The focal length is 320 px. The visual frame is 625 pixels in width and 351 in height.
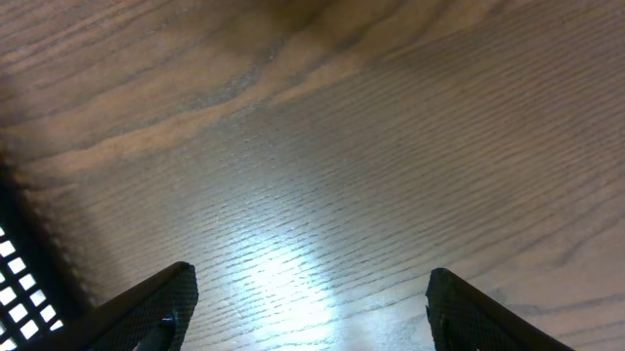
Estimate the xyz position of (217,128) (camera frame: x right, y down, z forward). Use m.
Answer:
(-0.059, -0.029, 0.203)

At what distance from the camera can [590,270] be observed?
0.226 m

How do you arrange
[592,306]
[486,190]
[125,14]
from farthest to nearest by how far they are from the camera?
[592,306] > [486,190] > [125,14]

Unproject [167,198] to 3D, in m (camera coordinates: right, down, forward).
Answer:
(-0.096, 0.016, 0.213)

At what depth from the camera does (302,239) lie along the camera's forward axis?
22.0cm

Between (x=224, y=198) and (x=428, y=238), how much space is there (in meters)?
0.143

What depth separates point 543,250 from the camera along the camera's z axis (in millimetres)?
222

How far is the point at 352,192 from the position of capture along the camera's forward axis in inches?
8.38

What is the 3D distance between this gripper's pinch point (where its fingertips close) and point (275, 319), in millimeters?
160

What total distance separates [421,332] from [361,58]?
7.99 inches

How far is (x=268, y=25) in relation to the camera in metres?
0.189

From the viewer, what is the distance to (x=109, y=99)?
0.199m

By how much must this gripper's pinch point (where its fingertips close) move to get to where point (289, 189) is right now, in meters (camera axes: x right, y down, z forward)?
(-0.013, -0.024, 0.118)

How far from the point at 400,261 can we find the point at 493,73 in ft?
0.451

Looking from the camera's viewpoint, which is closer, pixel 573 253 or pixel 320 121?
pixel 320 121

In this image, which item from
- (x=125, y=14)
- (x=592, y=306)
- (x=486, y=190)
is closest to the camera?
(x=125, y=14)

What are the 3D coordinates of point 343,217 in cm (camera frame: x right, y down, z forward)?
(2.3, 3.0, 21.7)

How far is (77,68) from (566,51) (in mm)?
302

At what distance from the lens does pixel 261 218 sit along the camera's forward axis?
0.217 m

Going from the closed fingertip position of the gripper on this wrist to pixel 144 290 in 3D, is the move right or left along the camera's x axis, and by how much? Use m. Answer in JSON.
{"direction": "left", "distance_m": 0.037}

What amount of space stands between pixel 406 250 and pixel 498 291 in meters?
0.077

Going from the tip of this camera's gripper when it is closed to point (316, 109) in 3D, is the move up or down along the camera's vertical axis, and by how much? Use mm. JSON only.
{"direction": "up", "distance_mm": 76}

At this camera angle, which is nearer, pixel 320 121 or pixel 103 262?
pixel 320 121

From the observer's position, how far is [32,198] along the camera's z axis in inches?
8.38

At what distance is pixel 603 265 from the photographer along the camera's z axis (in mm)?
225
